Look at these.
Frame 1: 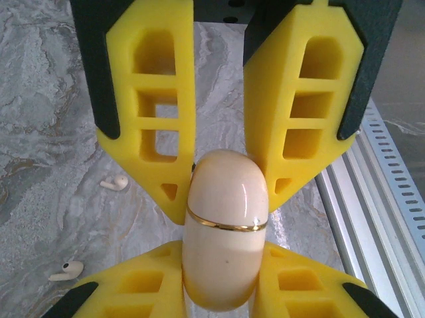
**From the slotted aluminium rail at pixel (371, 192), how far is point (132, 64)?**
35.9 cm

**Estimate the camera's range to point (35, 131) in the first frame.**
32.3 cm

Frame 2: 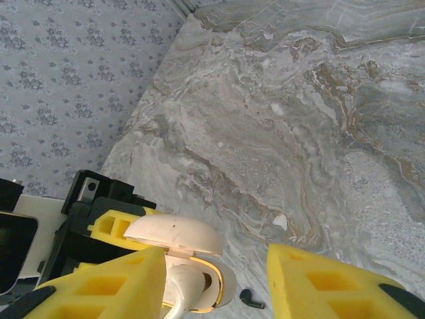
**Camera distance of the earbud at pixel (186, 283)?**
10.9 cm

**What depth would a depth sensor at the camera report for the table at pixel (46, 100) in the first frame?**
34.6 cm

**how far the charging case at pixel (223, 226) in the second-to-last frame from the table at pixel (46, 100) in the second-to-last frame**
37.7 cm

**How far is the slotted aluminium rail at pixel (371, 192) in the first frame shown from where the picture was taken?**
33.5 cm

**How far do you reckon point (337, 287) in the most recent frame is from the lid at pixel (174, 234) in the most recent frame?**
6.7 cm

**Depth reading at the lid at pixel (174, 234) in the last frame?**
11.4 cm

